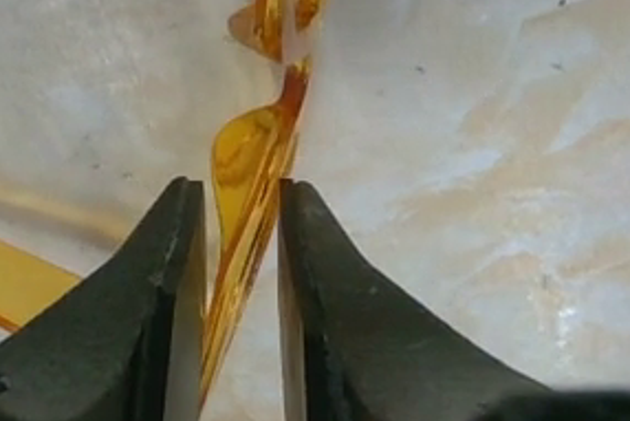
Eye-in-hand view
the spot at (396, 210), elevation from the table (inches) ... 0.0
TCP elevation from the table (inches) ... 1.1
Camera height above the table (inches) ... 5.5
